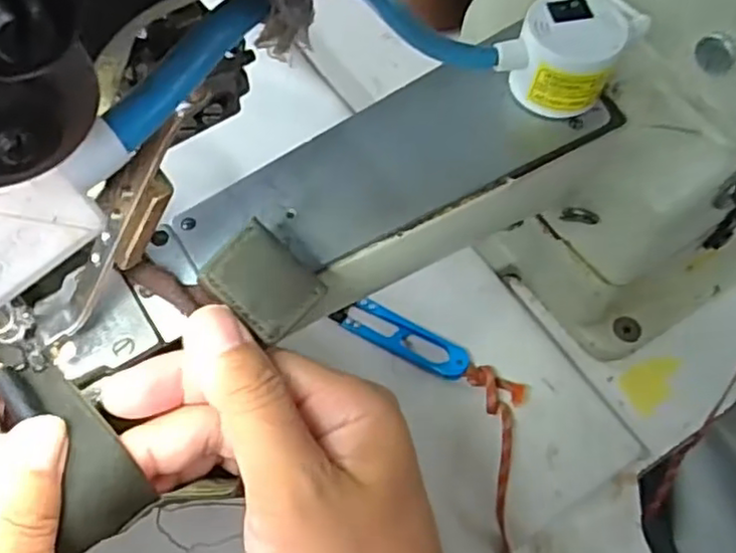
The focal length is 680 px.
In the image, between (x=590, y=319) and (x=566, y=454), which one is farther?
(x=590, y=319)

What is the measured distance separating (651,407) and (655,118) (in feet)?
0.57

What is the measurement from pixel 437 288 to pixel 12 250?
0.29 meters

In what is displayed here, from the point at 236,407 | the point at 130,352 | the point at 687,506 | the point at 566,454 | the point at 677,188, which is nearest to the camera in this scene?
the point at 236,407

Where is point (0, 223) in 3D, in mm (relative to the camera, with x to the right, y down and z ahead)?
(-61, -9, 110)

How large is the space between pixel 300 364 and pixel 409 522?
0.198 ft

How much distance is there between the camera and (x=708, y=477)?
61.7cm

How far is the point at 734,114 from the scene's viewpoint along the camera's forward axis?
10.26 inches

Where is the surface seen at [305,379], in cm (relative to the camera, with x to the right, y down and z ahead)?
(-2.0, 3.4, 21.9)

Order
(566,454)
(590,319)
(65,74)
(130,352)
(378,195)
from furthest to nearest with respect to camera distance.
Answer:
(590,319)
(566,454)
(378,195)
(130,352)
(65,74)

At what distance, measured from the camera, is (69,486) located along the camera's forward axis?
0.657 feet

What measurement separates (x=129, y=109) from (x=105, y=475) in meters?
0.13

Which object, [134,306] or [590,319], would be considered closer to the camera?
[134,306]

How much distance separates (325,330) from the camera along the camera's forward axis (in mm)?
369

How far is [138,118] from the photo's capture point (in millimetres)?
122

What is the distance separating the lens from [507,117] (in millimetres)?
270

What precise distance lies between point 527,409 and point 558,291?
7.2cm

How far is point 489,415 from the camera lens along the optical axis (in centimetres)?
34.2

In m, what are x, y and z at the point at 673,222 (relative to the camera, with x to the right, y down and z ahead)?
(0.131, -0.023, 0.298)

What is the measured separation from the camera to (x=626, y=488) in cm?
35.7

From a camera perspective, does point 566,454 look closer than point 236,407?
No

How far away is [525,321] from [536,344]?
0.01m

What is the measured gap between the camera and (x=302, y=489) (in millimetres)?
187
